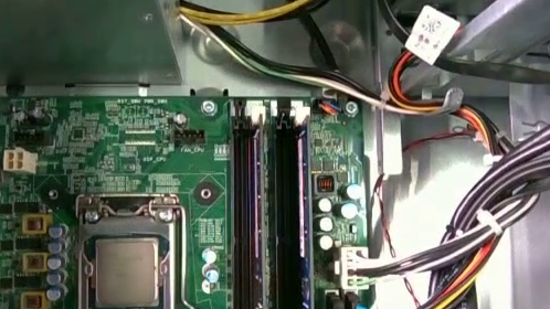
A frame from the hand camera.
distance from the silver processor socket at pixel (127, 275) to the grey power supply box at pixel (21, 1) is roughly 5 inches
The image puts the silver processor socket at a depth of 8 inches.
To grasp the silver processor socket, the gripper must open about 1 inch.
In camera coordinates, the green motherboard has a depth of 9 inches.
